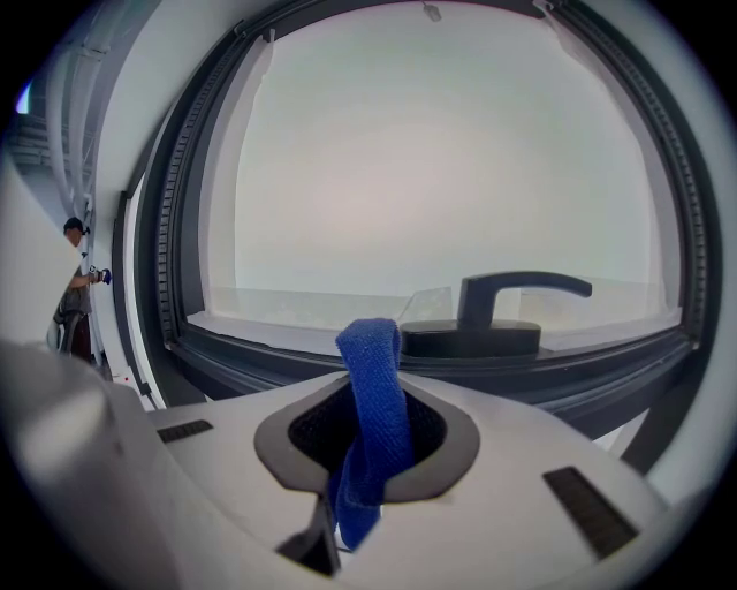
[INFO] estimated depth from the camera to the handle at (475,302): 11.7 centimeters.
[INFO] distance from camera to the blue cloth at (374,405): 6.9 centimeters.
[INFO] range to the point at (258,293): 20.8 centimeters.
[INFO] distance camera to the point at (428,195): 14.6 centimeters.
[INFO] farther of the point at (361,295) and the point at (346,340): The point at (361,295).
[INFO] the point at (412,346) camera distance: 12.5 centimeters.
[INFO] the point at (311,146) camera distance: 16.9 centimeters.
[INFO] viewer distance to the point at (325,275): 18.1 centimeters.
